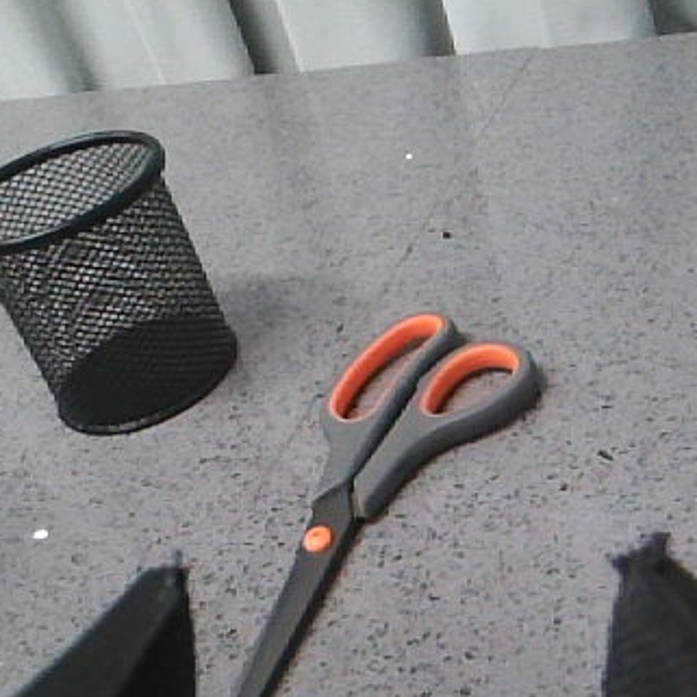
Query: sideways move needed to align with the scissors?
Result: That's 0.8 cm to the left.
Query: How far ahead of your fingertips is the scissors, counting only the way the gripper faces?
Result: 24.8 cm ahead.
